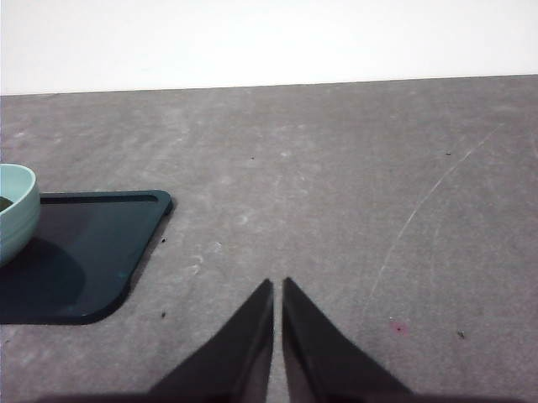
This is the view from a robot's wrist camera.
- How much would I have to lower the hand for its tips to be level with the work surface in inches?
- 4.5 inches.
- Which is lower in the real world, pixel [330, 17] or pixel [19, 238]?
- Pixel [19, 238].
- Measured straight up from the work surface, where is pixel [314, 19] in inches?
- 4.1 inches.
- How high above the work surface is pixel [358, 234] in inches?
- 0.0 inches.
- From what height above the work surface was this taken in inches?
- 8.1 inches.
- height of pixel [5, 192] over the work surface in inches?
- 1.6 inches.
